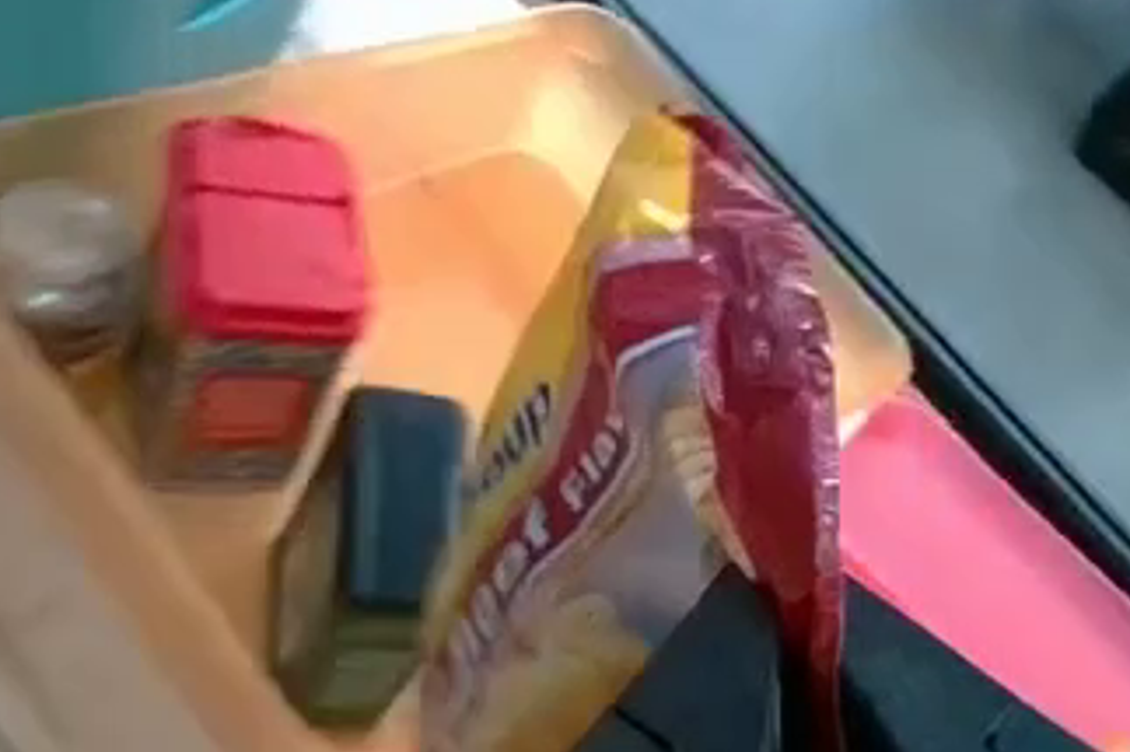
In reality, the red-capped jar at 260,250 is 4.6 cm wide.
The vector from the red-capped jar at 260,250 to the orange bin at 477,120 has a length of 17.3 cm.
The longest measurement of the red-capped jar at 260,250 is around 10.1 cm.
The distance from the camera to the red-capped jar at 260,250 is 27.6 cm.
Along the camera's viewing axis, the orange bin at 477,120 is 43.1 cm out.
